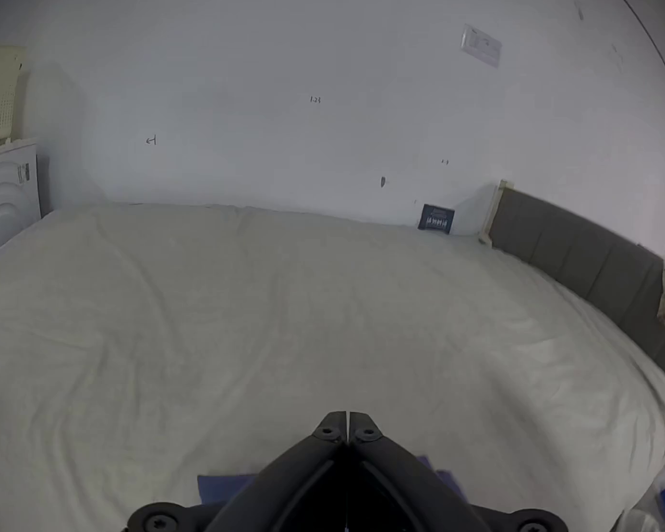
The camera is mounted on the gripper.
I'm checking: the spot at pixel column 487, row 365 further than 1000 mm from the camera? Yes or no? no
How far does the spot at pixel column 461, row 223 lie from the point of view of this shot? A rough figure will do. about 1262 mm
Estimate depth: the spot at pixel column 149, row 130. A rough figure will do. about 867 mm
Estimate the distance from the camera to the spot at pixel column 335, row 57. A rough figure will do. about 876 mm
Estimate how far from the lens the spot at pixel column 291, row 412 is. A rough figure will do. about 274 mm
Work out which of the spot at pixel column 555, row 293 and the spot at pixel column 256, row 312 is closer to the camera. the spot at pixel column 256, row 312
